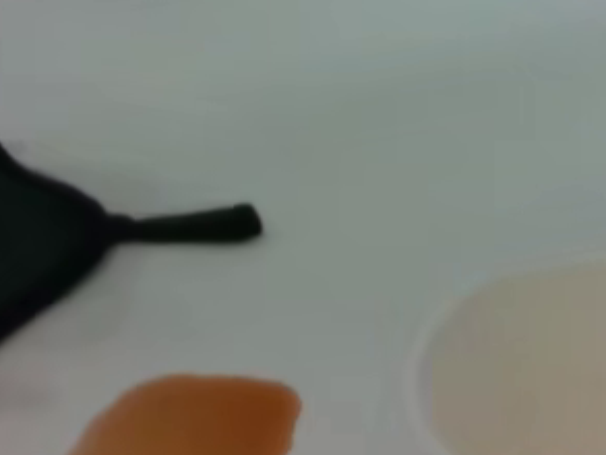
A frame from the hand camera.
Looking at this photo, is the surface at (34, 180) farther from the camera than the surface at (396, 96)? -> no
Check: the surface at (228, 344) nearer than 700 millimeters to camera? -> yes
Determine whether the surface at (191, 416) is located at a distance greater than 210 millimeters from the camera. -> yes
